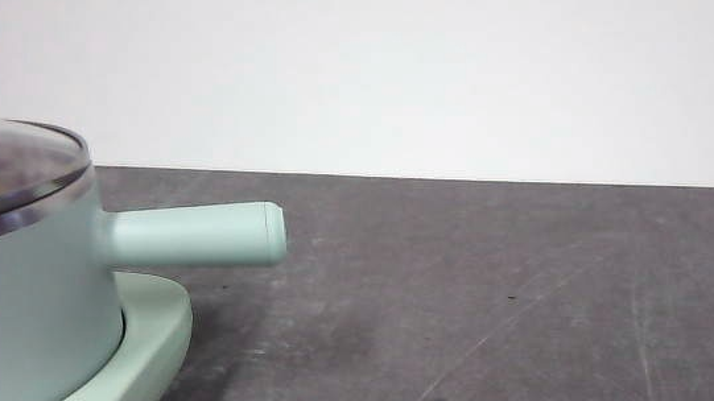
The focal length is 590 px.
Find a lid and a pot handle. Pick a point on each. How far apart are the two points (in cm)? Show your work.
Lid: at (11, 143), depth: about 27.3 cm
Pot handle: at (225, 232), depth: about 27.8 cm
Offset across the image: about 10.4 cm
Depth offset = 27.8 - 27.3 = 0.5 cm
Distance = sqrt(offset across the image^2 + depth offset^2) = sqrt(10.4^2 + 0.5^2) = 10.4 cm
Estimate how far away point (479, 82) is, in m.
0.677
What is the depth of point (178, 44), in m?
0.666
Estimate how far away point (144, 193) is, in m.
0.652
